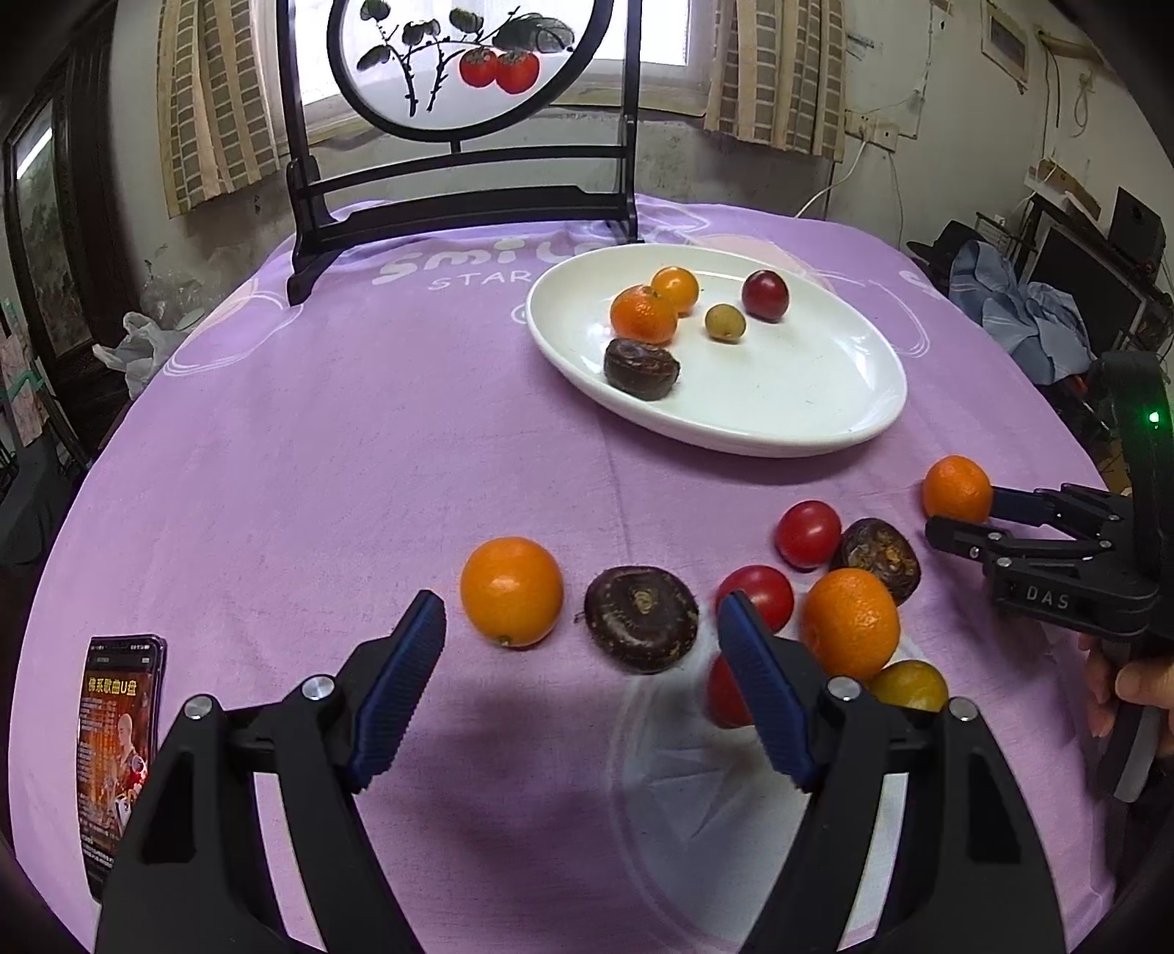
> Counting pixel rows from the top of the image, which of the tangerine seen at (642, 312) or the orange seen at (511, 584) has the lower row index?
the tangerine
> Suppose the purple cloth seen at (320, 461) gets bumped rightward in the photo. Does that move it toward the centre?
yes
